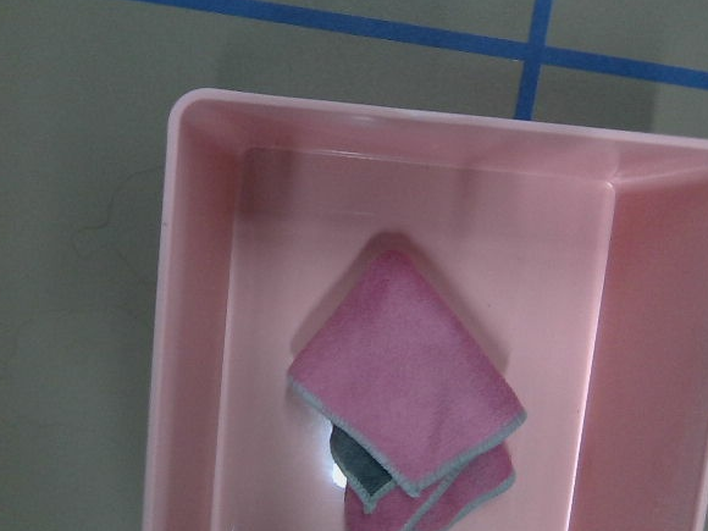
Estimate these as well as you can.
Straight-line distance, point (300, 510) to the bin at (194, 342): 14.2 centimeters.
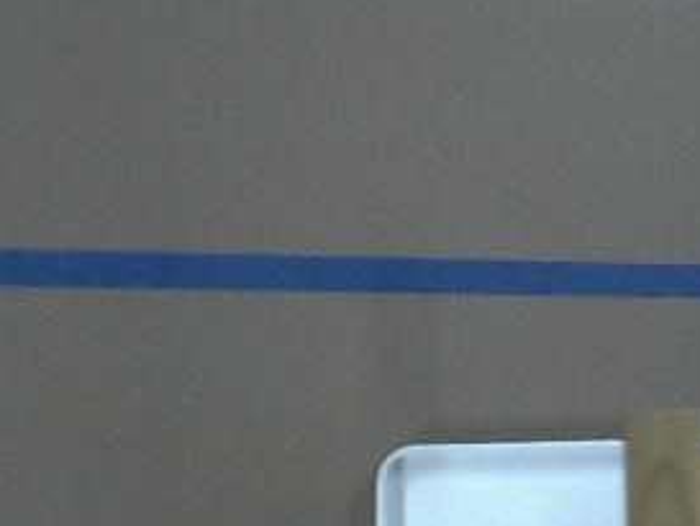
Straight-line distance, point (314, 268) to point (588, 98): 9.5 centimeters.
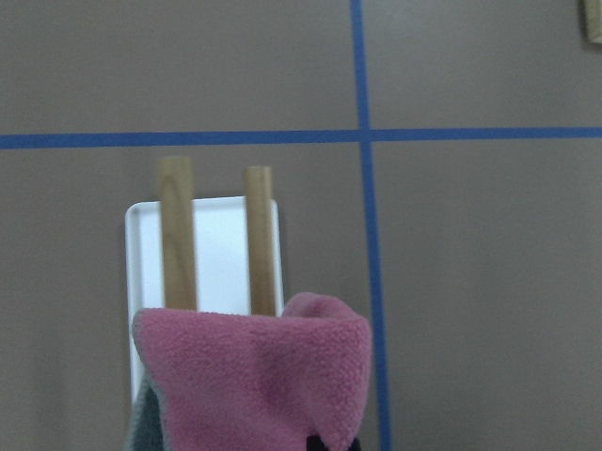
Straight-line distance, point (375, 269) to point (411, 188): 7.5 centimeters.
